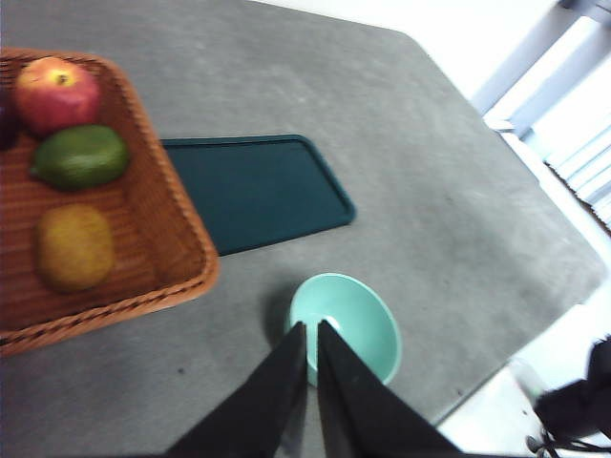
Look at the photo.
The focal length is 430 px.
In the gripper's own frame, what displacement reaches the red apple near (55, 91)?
Left by 0.231 metres, up by 0.051 metres, forward by 0.303 metres.
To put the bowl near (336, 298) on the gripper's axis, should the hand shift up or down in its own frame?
Down.
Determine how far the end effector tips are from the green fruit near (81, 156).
0.345 metres.
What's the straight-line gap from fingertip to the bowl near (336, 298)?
0.345 metres.
